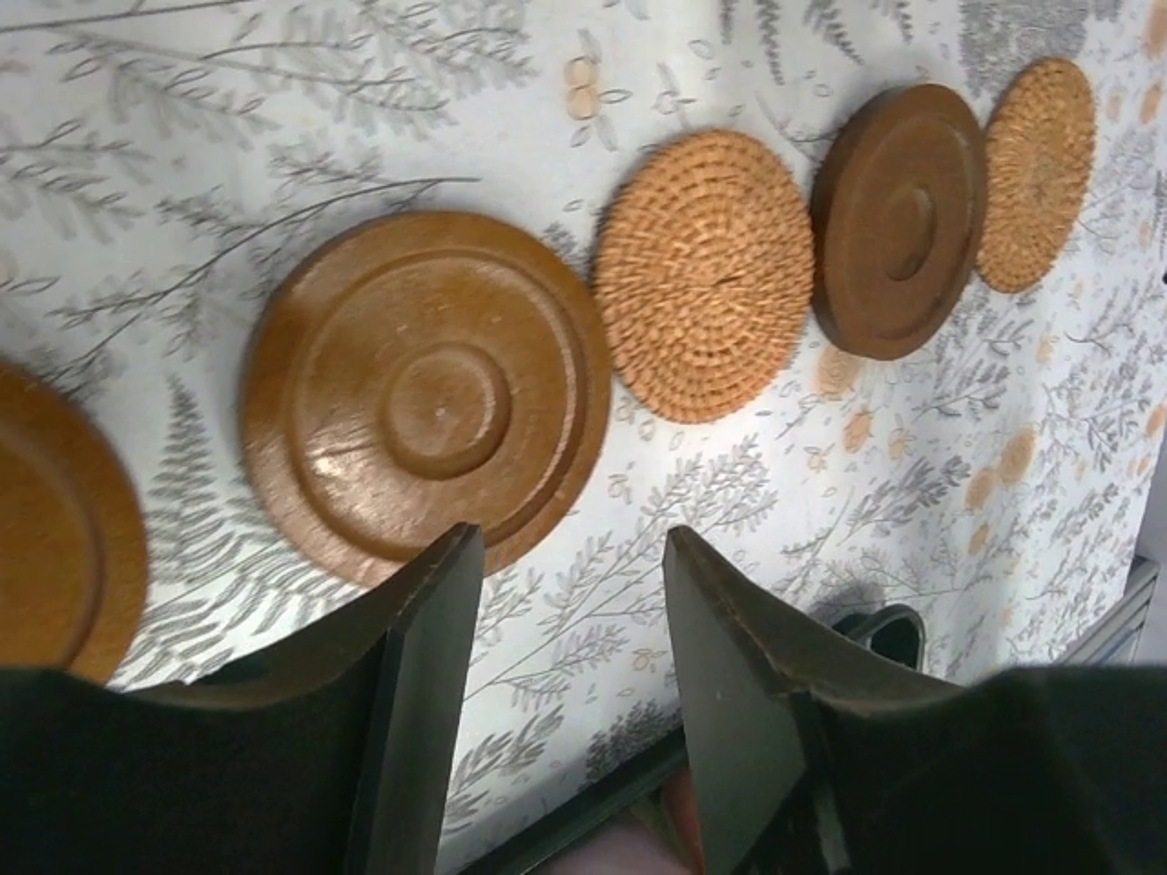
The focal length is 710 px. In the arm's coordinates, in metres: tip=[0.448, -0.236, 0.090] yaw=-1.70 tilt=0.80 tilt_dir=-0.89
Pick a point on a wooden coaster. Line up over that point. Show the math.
Wooden coaster: pixel (427, 383)
Going straight down, the gripper lands at: (434, 447)
Offset right in the picture: about 0.000 m
Offset up in the picture: about 0.019 m
Picture right, in the arm's axes = (cos(yaw), sin(yaw)) = (cos(-1.70), sin(-1.70)) = (-0.129, -0.992)
Picture up, in the arm's axes = (-sin(yaw), cos(yaw)) = (0.992, -0.129)
Move = offset right * picture right + offset up * picture up = 0.000 * (-0.129, -0.992) + 0.019 * (0.992, -0.129) = (0.019, -0.002) m
Goal = tip + move = (0.448, -0.236) + (0.019, -0.002) = (0.467, -0.238) m
Length of the move = sqrt(0.019^2 + (-0.002)^2) = 0.019 m
Already lined up (within 0.02 m)? 0.019 < 0.02, so yes
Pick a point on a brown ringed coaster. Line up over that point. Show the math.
Brown ringed coaster: pixel (898, 205)
Going straight down, the gripper lands at: (434, 447)
Offset right in the picture: about 0.201 m
Offset up in the picture: about 0.066 m
Picture right, in the arm's axes = (cos(yaw), sin(yaw)) = (cos(-1.70), sin(-1.70)) = (-0.129, -0.992)
Picture up, in the arm's axes = (-sin(yaw), cos(yaw)) = (0.992, -0.129)
Move = offset right * picture right + offset up * picture up = 0.201 * (-0.129, -0.992) + 0.066 * (0.992, -0.129) = (0.040, -0.208) m
Goal = tip + move = (0.448, -0.236) + (0.040, -0.208) = (0.488, -0.444) m
Length of the move = sqrt(0.040^2 + (-0.208)^2) = 0.212 m
Already lined up (within 0.02 m)? 0.212 >= 0.02, so no
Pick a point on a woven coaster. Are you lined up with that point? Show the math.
Woven coaster: pixel (1043, 123)
Going straight down, the gripper lands at: (434, 447)
Offset right in the picture: about 0.309 m
Offset up in the picture: about 0.104 m
Picture right, in the arm's axes = (cos(yaw), sin(yaw)) = (cos(-1.70), sin(-1.70)) = (-0.129, -0.992)
Picture up, in the arm's axes = (-sin(yaw), cos(yaw)) = (0.992, -0.129)
Move = offset right * picture right + offset up * picture up = 0.309 * (-0.129, -0.992) + 0.104 * (0.992, -0.129) = (0.063, -0.320) m
Goal = tip + move = (0.448, -0.236) + (0.063, -0.320) = (0.511, -0.556) m
Length of the move = sqrt(0.063^2 + (-0.320)^2) = 0.326 m
Lined up (within 0.02 m)? 0.326 >= 0.02, so no
